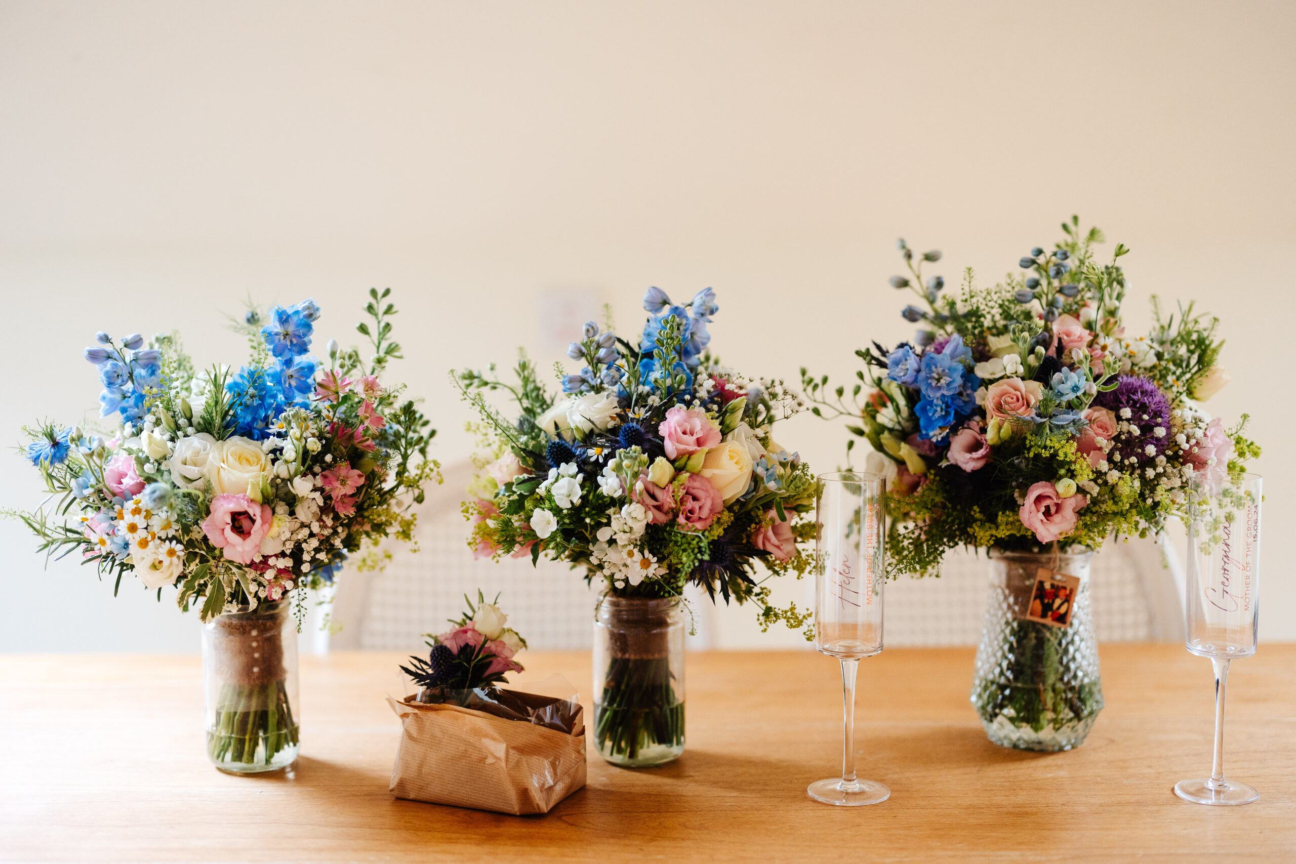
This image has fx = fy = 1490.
The pastel flower bouquet seen at <1036, 436> is at a depth of 1075 millimetres.
The engraved champagne flute seen at <850, 609> is at a depth of 1033 millimetres.
The flute stem seen at <1218, 721> is at a depth of 1058 millimetres.
